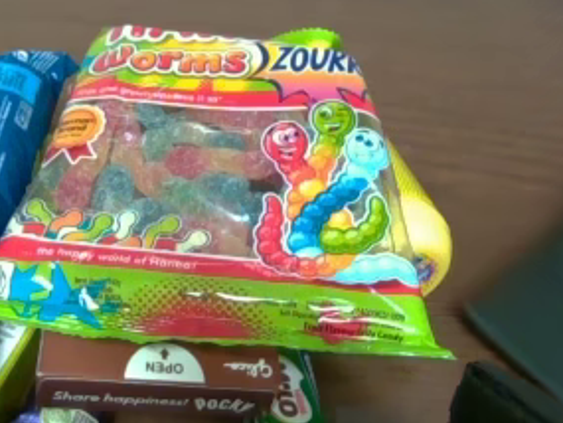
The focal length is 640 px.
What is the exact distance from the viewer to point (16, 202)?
21.9 centimetres

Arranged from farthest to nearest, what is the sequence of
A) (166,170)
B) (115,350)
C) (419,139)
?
(419,139), (166,170), (115,350)

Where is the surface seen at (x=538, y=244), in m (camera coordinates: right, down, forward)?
(0.117, 0.014, 0.330)

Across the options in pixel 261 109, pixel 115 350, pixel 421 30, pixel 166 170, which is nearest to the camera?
pixel 115 350

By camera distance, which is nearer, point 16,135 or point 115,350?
point 115,350

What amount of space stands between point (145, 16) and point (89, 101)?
0.660 ft

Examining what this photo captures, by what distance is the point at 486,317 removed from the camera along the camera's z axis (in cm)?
29.5

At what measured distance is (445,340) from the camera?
28.4 cm

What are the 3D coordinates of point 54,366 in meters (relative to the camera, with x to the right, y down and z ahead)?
(-0.068, 0.047, 0.186)

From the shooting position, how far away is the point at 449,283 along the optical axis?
0.305m

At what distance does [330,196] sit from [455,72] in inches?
9.28

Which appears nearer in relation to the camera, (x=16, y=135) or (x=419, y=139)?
(x=16, y=135)

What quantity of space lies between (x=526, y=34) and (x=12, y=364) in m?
0.403

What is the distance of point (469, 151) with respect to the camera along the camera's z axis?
0.371 metres

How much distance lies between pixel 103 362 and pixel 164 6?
1.006ft

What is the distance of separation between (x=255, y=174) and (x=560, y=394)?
14.9 centimetres

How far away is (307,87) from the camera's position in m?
0.251

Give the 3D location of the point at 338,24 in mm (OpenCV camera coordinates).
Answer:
(37, -127, 445)

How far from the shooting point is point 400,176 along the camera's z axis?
25.9 centimetres

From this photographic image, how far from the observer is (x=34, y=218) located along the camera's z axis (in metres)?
0.203

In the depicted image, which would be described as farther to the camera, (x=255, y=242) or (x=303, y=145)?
(x=303, y=145)

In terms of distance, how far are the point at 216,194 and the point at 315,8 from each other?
0.912 ft

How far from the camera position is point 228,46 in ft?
0.867
